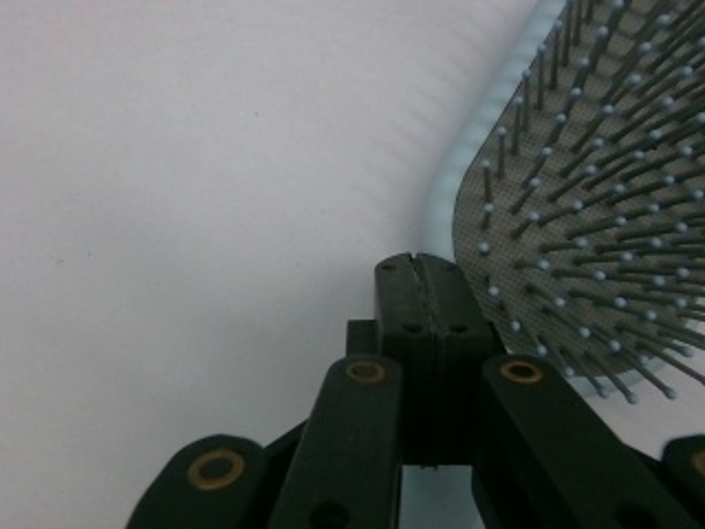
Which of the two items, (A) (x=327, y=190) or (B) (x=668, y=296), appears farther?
(A) (x=327, y=190)

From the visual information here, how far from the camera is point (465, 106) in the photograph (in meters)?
0.128

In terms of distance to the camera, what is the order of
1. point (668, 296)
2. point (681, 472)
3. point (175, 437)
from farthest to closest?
point (175, 437) > point (668, 296) > point (681, 472)

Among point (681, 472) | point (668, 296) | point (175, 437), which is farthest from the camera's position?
point (175, 437)

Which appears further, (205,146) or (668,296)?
(205,146)

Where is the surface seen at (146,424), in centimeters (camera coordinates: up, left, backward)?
(-3.9, 5.0, -11.9)

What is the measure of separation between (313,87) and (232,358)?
0.073 metres

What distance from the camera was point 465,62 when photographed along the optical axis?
129 mm

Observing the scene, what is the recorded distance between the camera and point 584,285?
0.098m

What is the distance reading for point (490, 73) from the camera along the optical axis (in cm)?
12.9

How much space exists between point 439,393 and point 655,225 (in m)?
0.057

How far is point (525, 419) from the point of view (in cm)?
6.0

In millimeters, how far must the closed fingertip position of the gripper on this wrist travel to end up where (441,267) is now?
18

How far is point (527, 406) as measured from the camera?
0.063 metres

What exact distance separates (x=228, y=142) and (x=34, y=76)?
2.02 inches

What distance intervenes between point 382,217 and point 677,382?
0.304ft

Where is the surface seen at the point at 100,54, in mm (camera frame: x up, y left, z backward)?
(54, 65, -125)

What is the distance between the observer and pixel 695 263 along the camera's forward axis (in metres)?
0.094

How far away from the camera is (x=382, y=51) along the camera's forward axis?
12.8 cm

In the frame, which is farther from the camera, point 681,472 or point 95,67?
point 95,67

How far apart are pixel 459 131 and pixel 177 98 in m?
0.073

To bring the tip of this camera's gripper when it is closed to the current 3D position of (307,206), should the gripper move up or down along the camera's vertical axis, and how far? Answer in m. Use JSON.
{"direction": "up", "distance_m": 0.021}

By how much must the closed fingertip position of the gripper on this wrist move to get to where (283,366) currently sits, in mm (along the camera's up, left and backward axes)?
(-19, 31, -9)

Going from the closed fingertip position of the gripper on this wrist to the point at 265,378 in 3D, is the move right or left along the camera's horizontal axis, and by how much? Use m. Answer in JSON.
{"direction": "left", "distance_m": 0.035}

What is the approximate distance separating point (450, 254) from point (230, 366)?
61 mm

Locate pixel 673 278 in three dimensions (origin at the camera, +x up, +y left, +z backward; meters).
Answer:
(-0.003, -0.066, -0.096)

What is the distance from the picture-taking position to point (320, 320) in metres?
0.122
